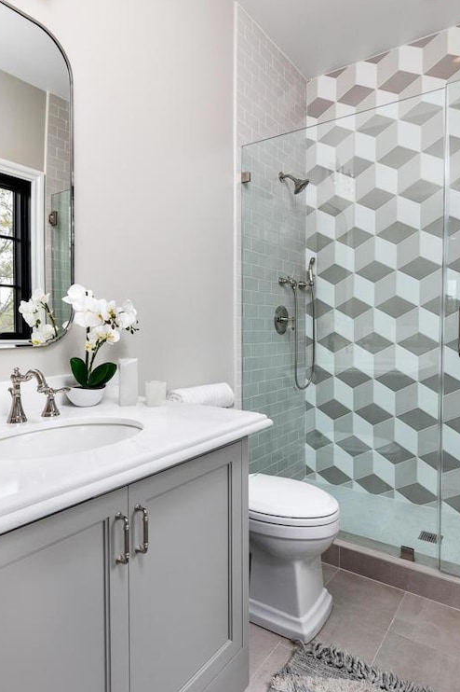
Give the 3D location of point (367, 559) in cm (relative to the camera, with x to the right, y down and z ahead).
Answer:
(62, 97, 204)

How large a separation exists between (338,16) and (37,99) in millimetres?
1776

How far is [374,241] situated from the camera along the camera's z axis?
247 centimetres

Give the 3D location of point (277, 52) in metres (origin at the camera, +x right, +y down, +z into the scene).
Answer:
(0.27, -1.64, 2.59)

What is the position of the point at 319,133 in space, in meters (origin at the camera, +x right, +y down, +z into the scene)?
(0.48, -1.13, 2.47)

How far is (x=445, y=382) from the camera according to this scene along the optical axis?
7.41 ft

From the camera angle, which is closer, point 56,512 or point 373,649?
point 56,512

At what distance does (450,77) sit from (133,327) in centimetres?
221

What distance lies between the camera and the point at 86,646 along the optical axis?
33.4 inches

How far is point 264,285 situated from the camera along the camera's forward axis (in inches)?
96.3

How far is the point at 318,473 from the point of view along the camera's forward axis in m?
2.64

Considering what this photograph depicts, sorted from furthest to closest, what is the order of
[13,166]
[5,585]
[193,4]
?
1. [193,4]
2. [13,166]
3. [5,585]

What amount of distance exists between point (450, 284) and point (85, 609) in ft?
6.77

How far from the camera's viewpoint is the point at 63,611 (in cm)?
81

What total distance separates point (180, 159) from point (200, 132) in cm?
21

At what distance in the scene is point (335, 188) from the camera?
8.22 ft

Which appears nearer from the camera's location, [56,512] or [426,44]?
[56,512]

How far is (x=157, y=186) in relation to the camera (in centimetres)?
179

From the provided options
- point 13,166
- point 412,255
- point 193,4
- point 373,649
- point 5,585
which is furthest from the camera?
point 412,255

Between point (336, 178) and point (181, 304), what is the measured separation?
3.97 ft

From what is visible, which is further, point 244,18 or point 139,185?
point 244,18

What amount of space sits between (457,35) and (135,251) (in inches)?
84.1

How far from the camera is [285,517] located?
1.58 metres
